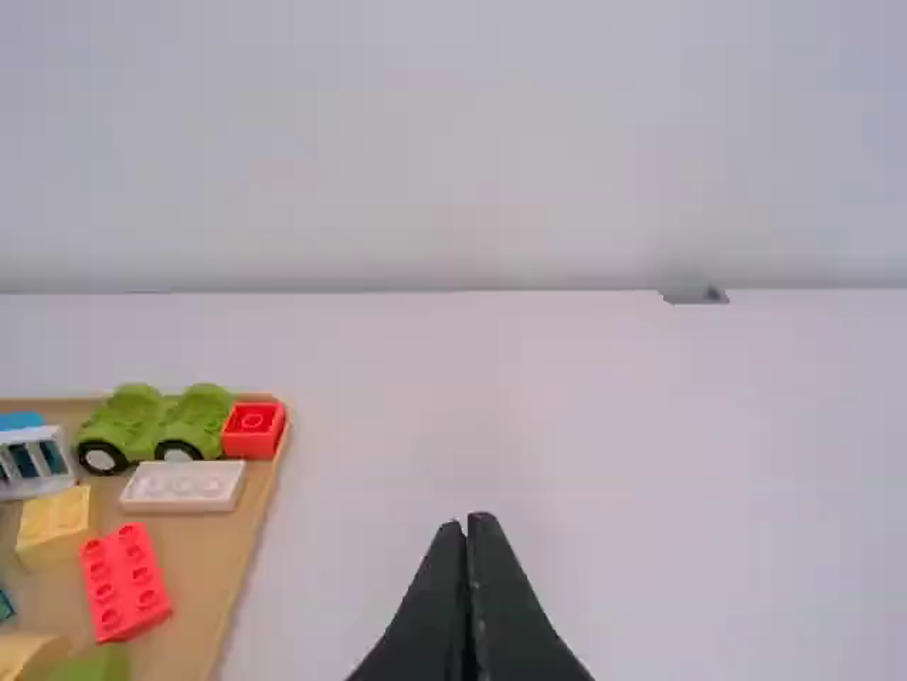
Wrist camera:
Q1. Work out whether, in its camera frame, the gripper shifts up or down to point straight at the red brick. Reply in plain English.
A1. Going by the hand-eye camera, the hand must shift toward the red brick down.

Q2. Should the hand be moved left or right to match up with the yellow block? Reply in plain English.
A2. Measured against the claw, the yellow block lies left.

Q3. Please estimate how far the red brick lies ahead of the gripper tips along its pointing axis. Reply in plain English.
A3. In the gripper's forward direction, the gap from the tips to the red brick measures 0.126 metres.

